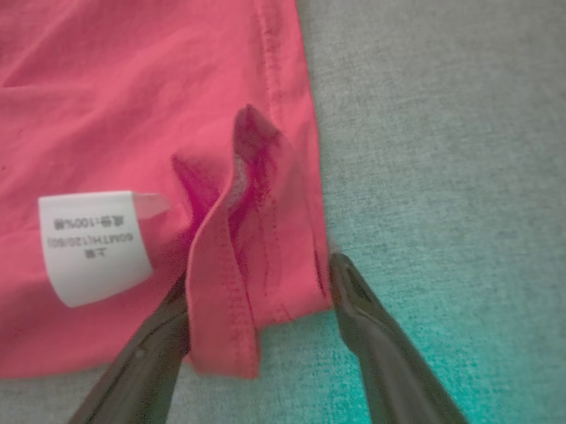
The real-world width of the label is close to 25 mm.
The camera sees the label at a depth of 78 mm.
